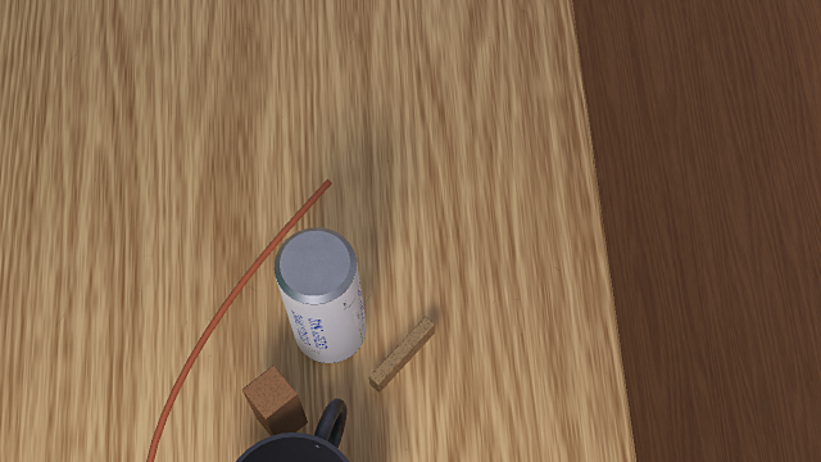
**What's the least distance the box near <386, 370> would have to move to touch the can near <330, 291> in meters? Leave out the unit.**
0.023

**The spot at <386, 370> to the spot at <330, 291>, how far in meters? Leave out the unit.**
0.118

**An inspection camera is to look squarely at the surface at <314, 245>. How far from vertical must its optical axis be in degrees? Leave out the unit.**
0

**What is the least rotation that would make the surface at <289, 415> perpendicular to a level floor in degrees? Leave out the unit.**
0

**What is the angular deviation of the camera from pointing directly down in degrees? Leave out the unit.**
23

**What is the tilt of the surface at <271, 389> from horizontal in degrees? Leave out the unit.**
0

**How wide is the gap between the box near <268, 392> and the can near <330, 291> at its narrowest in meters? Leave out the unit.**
0.032

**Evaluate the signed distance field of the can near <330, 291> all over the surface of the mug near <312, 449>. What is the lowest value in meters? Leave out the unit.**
0.042

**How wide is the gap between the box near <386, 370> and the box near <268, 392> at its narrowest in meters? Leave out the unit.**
0.052

